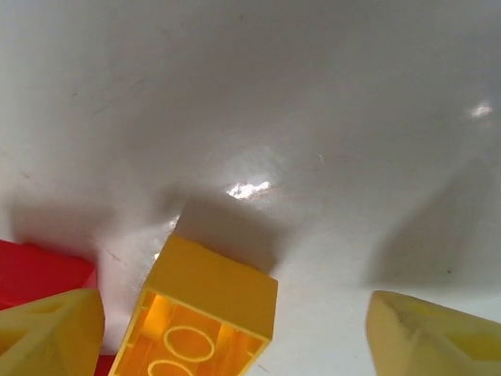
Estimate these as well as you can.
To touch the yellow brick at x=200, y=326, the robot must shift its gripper 0.009 metres to the left, 0.004 metres down and 0.002 metres back.
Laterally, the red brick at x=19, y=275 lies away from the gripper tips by 0.060 metres to the left.
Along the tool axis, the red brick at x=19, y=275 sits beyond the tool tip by 0.010 metres.
